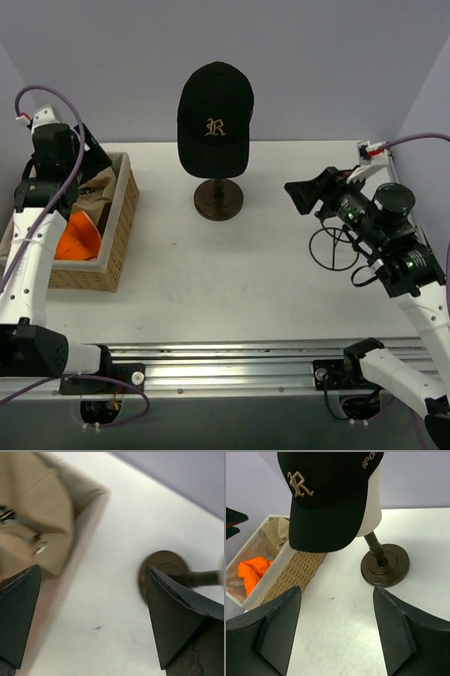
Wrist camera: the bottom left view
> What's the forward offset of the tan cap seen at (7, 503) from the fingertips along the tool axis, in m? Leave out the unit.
0.171
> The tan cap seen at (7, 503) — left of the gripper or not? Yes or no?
Yes
